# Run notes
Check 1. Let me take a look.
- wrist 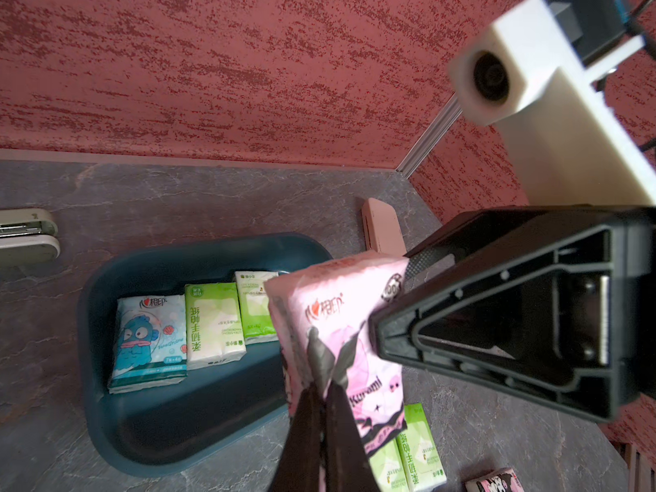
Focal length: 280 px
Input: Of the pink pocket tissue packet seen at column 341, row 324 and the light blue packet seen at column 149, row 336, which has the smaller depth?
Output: The pink pocket tissue packet
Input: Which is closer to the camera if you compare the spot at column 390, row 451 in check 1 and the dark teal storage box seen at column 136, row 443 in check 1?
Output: The dark teal storage box seen at column 136, row 443 in check 1
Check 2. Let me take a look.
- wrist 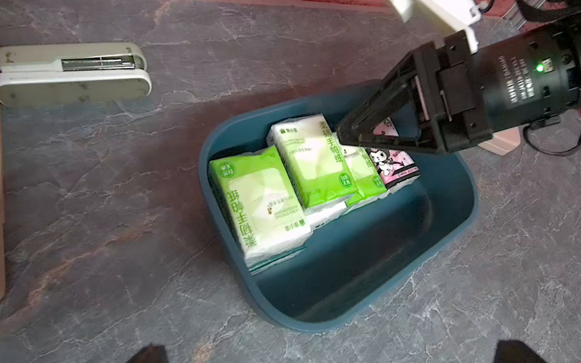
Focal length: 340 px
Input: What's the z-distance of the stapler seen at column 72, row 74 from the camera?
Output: 11.6 inches
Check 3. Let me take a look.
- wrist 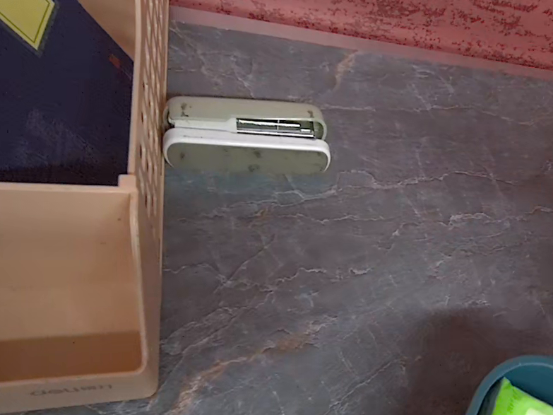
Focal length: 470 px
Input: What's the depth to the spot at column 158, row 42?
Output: 14.4 inches
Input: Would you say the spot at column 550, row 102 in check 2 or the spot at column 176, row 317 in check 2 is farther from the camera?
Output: The spot at column 176, row 317 in check 2
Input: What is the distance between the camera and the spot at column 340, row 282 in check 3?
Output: 12.7 inches
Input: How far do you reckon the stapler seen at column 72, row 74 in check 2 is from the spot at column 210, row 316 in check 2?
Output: 8.2 inches
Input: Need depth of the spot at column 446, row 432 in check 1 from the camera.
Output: 14.3 inches
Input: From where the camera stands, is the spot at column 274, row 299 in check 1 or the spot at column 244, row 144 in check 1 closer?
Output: The spot at column 274, row 299 in check 1
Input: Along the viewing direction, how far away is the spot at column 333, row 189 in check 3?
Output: 14.2 inches
